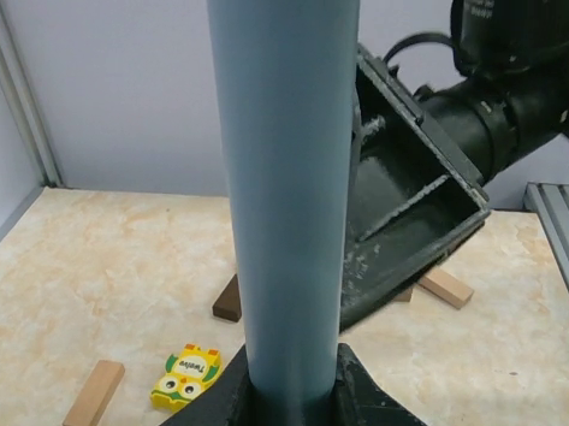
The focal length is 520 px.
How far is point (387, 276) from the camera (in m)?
0.21
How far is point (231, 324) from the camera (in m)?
0.56
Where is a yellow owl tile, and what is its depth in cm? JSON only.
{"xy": [185, 376], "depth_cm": 48.7}
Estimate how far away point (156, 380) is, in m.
0.51
